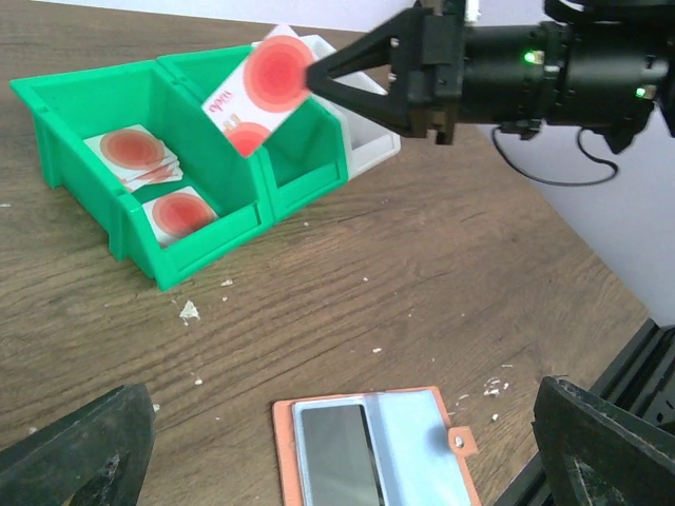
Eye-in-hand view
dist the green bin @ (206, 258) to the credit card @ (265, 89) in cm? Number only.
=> 13.7
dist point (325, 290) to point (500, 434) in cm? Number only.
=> 21.2
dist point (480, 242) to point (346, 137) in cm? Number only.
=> 23.4
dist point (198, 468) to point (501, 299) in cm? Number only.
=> 37.5
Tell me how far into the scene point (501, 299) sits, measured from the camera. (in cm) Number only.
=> 49.5
